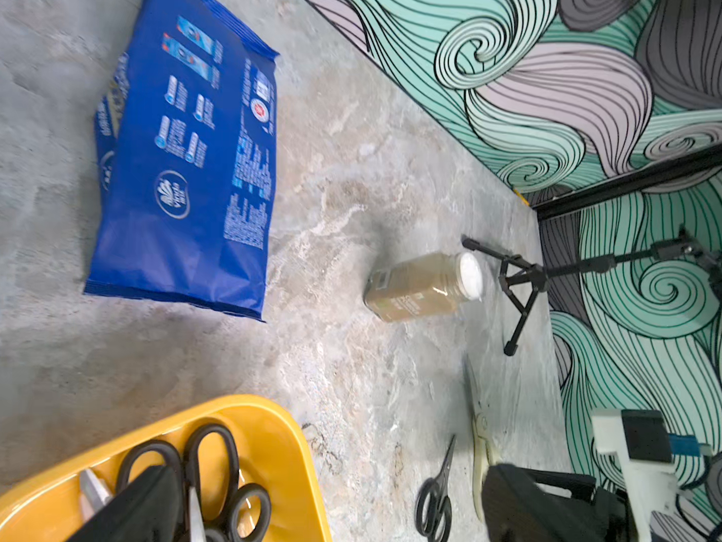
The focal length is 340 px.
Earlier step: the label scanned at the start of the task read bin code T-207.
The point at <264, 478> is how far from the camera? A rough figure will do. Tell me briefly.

Looking through the camera, the point at <264, 478> is about 218 millimetres away.

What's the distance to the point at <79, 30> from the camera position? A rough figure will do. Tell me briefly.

From where the picture was taken, the point at <79, 30> is about 213 millimetres away.

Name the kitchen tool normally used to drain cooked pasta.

a colander

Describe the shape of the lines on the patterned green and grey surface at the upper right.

The lines curve into waves and spirals.

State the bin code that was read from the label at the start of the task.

The bin code was T-207.

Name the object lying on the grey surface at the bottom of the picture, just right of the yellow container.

It is a pair of scissors with dark handles.

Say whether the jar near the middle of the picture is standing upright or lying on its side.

lying on its side

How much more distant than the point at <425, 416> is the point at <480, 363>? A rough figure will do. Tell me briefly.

The range offset of the point at <480, 363> beyond the point at <425, 416> is 116 millimetres.

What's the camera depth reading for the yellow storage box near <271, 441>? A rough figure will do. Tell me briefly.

The estimated depth of the yellow storage box near <271, 441> from the camera is 204 millimetres.

